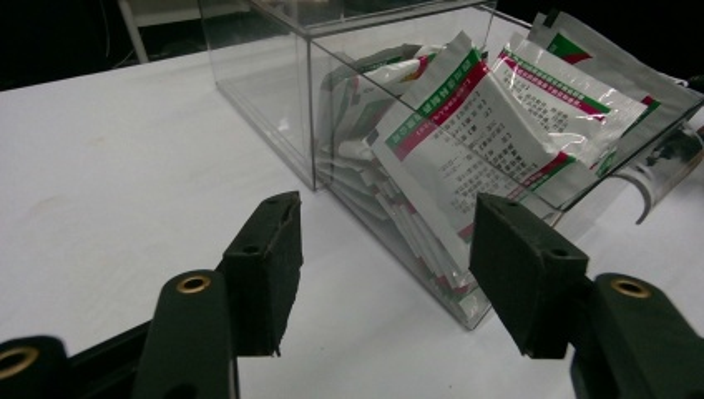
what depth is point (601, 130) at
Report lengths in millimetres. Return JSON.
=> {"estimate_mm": 163}
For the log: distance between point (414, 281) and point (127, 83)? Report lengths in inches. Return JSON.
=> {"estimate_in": 13.3}
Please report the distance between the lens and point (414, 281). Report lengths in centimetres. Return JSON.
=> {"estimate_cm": 21.0}
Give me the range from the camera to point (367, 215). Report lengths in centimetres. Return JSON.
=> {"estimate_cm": 22.8}
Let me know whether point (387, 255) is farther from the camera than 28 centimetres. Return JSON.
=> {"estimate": false}
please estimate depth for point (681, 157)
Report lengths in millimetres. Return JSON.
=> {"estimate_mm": 271}
